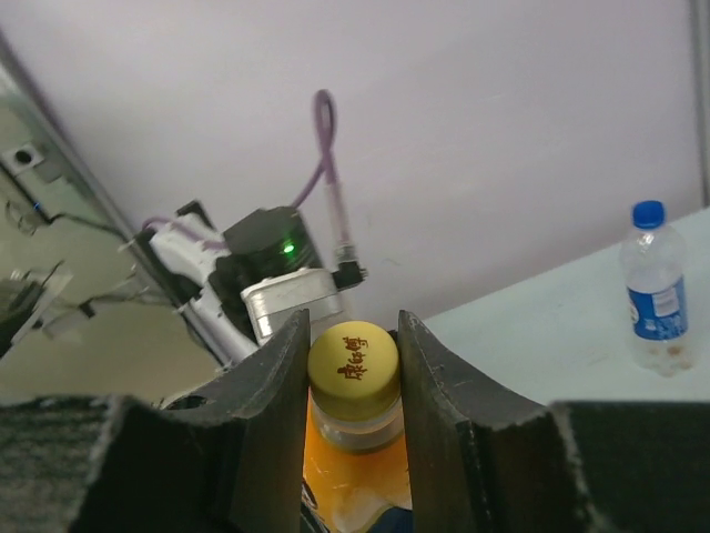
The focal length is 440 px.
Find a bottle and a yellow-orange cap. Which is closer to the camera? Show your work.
Bottle: pixel (655, 249), depth ≈ 46.7 cm
Yellow-orange cap: pixel (353, 360), depth ≈ 13.1 cm
Compare the depths: 13.1 < 46.7
Closer: yellow-orange cap
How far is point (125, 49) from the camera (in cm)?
67.1
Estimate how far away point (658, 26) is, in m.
0.69
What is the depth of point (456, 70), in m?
0.71
